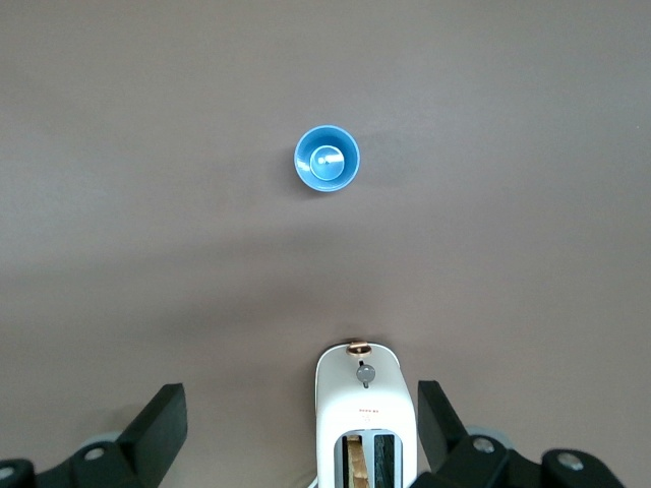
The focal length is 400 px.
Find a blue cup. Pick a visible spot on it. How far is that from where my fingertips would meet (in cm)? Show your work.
Where the fingertips would meet: pixel (302, 388), depth ≈ 16.4 cm
Blue cup: pixel (327, 155), depth ≈ 55.6 cm
Forward = object depth - fingertip depth = 55.6 - 16.4 = 39.2 cm
Right of the fingertips ≈ 0.9 cm
Down from the fingertips ≈ -18.8 cm
Total distance = sqrt(forward^2 + right^2 + down^2) = sqrt(39.2^2 + 0.9^2 + (-18.8)^2) = 43.5 cm
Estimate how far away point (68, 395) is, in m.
0.669
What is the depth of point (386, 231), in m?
0.616
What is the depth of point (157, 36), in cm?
57.1
